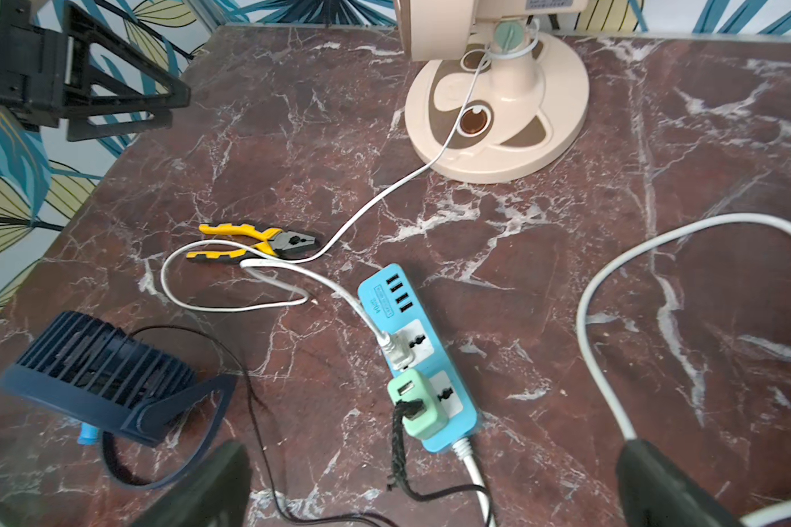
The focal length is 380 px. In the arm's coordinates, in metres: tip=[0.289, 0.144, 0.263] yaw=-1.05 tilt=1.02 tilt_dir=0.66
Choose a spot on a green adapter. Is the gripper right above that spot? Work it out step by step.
Green adapter: pixel (409, 386)
Spot straight below the gripper: (504, 477)
Gap right in the image ≈ -0.058 m
Gap up in the image ≈ 0.052 m
Image right, in the arm's axes = (cos(yaw), sin(yaw)) = (cos(-1.05), sin(-1.05)) = (0.498, -0.867)
Image up, in the arm's axes = (-sin(yaw), cos(yaw)) = (0.867, 0.498)
Move = gap right × image right + gap up × image up = -0.058 × (0.498, -0.867) + 0.052 × (0.867, 0.498) = (0.016, 0.076) m
Goal = tip + move = (0.289, 0.144) + (0.016, 0.076) = (0.305, 0.220) m
Distance to move = √(0.016² + 0.076²) = 0.078 m
Lined up (within 0.02 m)? 0.078 ≥ 0.02, so no
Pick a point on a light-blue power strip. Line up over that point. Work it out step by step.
Light-blue power strip: pixel (386, 292)
Spot straight below the gripper: (504, 477)
Gap right in the image ≈ -0.097 m
Gap up in the image ≈ 0.143 m
Image right, in the arm's axes = (cos(yaw), sin(yaw)) = (cos(-1.05), sin(-1.05)) = (0.498, -0.867)
Image up, in the arm's axes = (-sin(yaw), cos(yaw)) = (0.867, 0.498)
Move = gap right × image right + gap up × image up = -0.097 × (0.498, -0.867) + 0.143 × (0.867, 0.498) = (0.076, 0.155) m
Goal = tip + move = (0.289, 0.144) + (0.076, 0.155) = (0.365, 0.299) m
Distance to move = √(0.076² + 0.155²) = 0.173 m
Lined up before moving (within 0.02 m)? 0.173 ≥ 0.02, so no
